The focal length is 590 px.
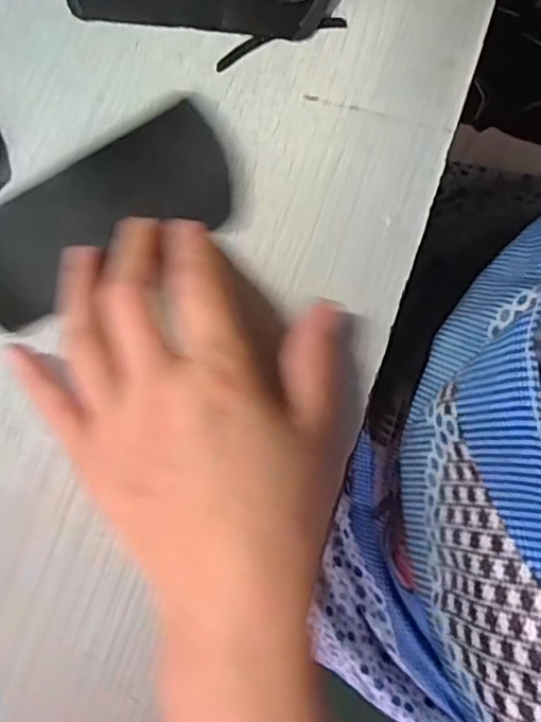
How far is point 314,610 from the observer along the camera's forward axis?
1.503 ft

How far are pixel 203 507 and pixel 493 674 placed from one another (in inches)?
4.28

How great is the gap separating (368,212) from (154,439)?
0.148 metres

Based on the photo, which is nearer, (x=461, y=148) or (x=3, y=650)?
(x=3, y=650)

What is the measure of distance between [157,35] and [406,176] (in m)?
0.146

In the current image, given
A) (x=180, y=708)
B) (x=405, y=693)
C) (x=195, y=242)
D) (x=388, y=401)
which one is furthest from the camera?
(x=405, y=693)

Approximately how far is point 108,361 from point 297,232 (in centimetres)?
11.0

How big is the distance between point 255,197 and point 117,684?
0.222m

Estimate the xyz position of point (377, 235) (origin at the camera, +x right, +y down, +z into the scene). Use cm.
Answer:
(5.1, -6.2, 28.7)

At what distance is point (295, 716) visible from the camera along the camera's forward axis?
22.4cm

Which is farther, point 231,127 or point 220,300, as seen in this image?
point 231,127

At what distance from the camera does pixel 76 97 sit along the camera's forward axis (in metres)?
0.272

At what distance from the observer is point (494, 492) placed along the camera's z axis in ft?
0.786

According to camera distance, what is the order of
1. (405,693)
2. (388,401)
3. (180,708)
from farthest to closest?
(405,693)
(388,401)
(180,708)

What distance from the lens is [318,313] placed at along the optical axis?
0.264 m

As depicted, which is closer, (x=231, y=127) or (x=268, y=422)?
(x=268, y=422)

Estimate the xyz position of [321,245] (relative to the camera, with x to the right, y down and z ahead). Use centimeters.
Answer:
(2.4, -5.8, 28.5)

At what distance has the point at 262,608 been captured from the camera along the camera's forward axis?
22.2 cm

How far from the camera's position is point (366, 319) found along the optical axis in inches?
11.34

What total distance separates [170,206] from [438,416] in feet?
0.490

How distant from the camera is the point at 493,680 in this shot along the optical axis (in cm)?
23.2

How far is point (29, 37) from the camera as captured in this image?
26.9 cm

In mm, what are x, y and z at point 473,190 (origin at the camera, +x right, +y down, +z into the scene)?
(156, -136, 464)
